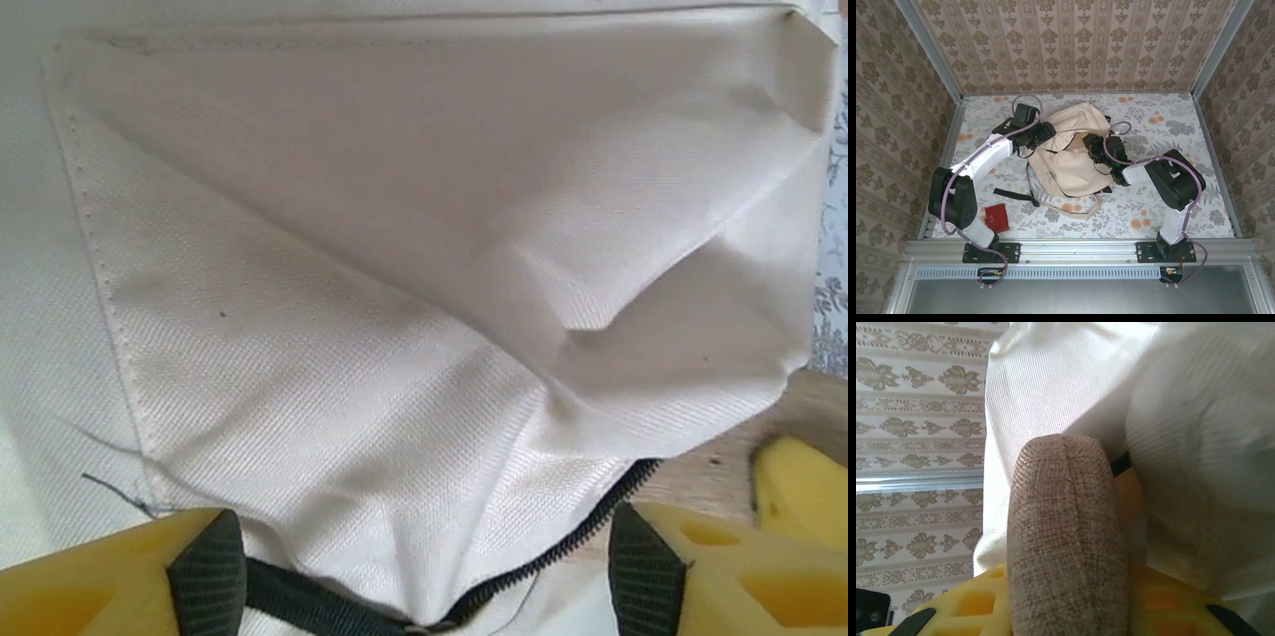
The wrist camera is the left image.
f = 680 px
### Which has the lower depth value, the backpack near [375, 218] or the spot at pixel [791, 441]?
backpack near [375, 218]

### What depth does the camera see the spot at pixel [282, 90] at? Report lengths in mm. Leave out the unit.
154

### what depth is the spot at pixel [102, 286] at
Report lengths in mm. Leave out the unit.
145

### Along the viewing direction, how far away is the spot at pixel [253, 50]? Report lengths in mm. Leave out the unit.
153

### What's the camera depth reading for the spot at pixel [473, 395]? Report lengths in mm. Leave out the unit.
153

